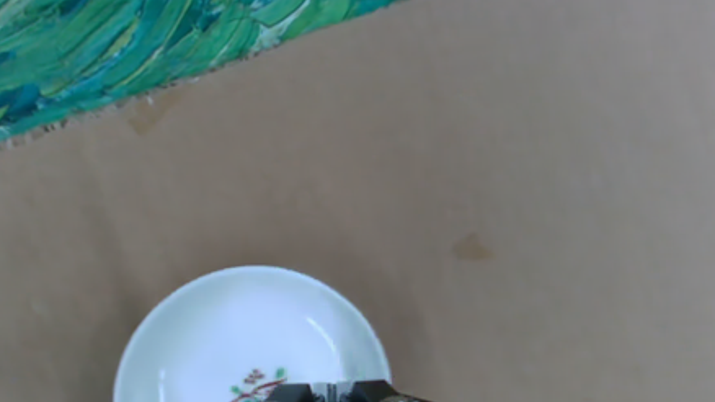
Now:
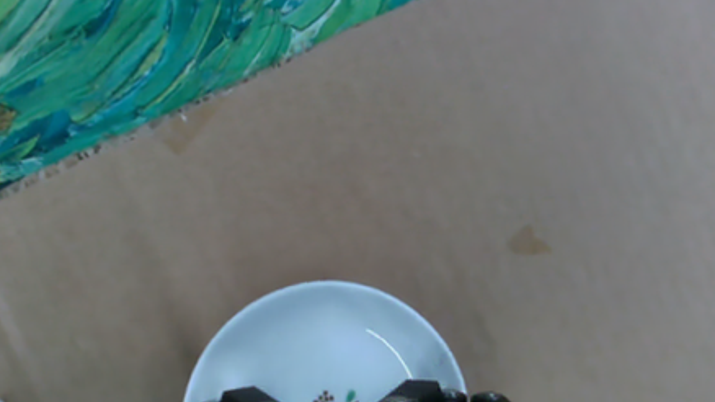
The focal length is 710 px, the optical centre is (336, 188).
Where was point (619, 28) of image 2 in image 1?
[574, 52]
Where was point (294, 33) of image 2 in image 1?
[262, 29]
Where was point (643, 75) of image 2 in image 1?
[592, 100]
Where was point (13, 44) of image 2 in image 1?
out of view
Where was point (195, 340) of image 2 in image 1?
[138, 312]
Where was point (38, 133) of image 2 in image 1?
[7, 103]
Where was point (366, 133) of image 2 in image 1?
[323, 131]
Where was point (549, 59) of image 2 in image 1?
[504, 76]
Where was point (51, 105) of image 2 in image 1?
[22, 77]
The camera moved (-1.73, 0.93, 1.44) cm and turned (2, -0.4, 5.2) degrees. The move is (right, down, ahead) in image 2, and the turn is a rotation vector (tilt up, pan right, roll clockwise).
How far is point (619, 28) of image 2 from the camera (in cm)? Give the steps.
In image 1: (574, 52)
Lens distortion: small
With the camera's turn undone = (574, 52) rotated by (-2, 0.4, -5.2) degrees = (566, 56)
Shift in x = 566 − 619 = -53 px
Pixels from centre = 566 − 336 = 230 px
Depth = (focal length × move right − pixels from centre × move ahead) / shift = (710 × (-1.73) − 230 × 1.44) / (-53) = (-1228.3 − 331.2) / (-53) = -1559.5 / (-53) = 29.4 cm
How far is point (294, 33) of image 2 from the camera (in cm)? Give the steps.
In image 1: (262, 29)
Lens distortion: small
With the camera's turn undone = (262, 29) rotated by (-2, 0.4, -5.2) degrees = (255, 62)
Shift in x = 255 − 294 = -39 px
Pixels from centre = 255 − 336 = -81 px
Depth = (focal length × move right − pixels from centre × move ahead) / shift = (710 × (-1.73) − (-81) × 1.44) / (-39) = (-1228.3 − (-116.64)) / (-39) = -1111.66 / (-39) = 28.5 cm
